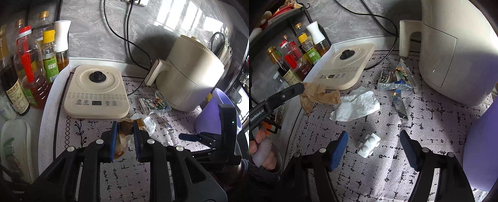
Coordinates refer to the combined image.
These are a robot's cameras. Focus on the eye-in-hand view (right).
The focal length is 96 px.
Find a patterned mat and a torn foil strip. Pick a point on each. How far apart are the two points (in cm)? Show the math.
Patterned mat: at (427, 124), depth ≈ 15.4 cm
Torn foil strip: at (399, 107), depth ≈ 18.4 cm
Difference across the image ≈ 5.8 cm
Depth difference = 18.4 - 15.4 = 3.0 cm
Distance = √(difference across the image² + depth difference²) = √(5.8² + 3.0²) = 6.5 cm
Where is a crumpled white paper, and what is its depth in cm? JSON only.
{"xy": [356, 106], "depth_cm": 19.2}
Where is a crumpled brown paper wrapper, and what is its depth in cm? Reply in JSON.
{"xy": [319, 96], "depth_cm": 13.7}
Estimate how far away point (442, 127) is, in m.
0.144
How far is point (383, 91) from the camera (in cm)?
21.2
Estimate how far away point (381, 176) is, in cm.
12.7
